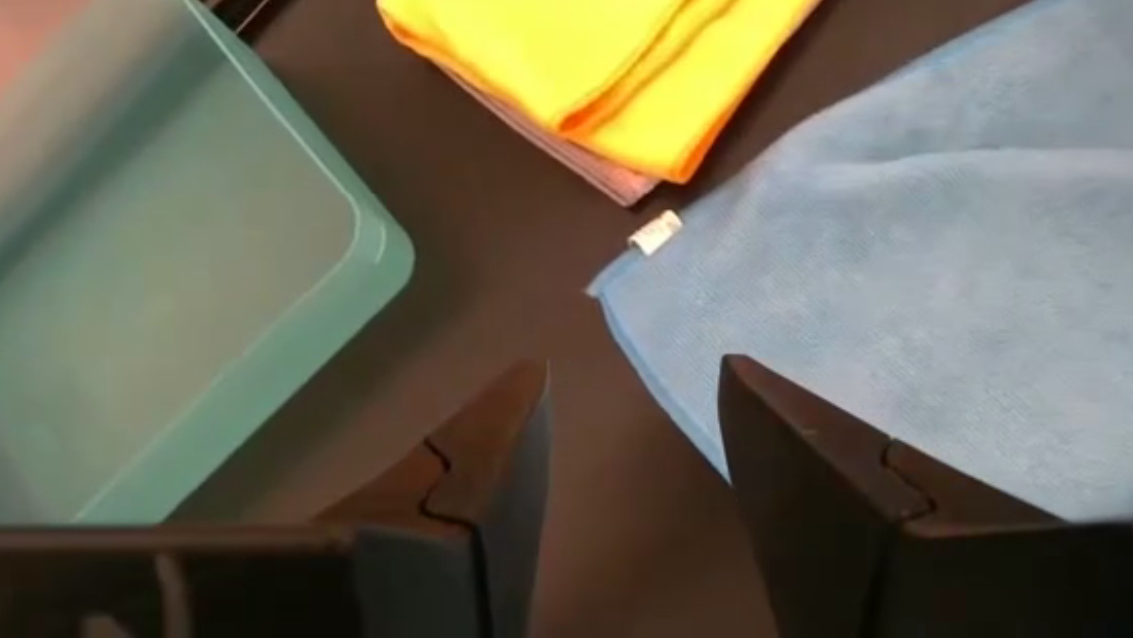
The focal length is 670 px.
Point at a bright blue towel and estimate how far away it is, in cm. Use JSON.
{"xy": [957, 258], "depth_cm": 26.0}
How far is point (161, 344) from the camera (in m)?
0.333
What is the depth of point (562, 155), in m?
0.301
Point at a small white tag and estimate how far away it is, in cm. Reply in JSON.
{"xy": [656, 233], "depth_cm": 28.6}
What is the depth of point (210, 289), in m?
0.333
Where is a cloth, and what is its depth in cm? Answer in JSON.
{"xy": [609, 9], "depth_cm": 28.5}
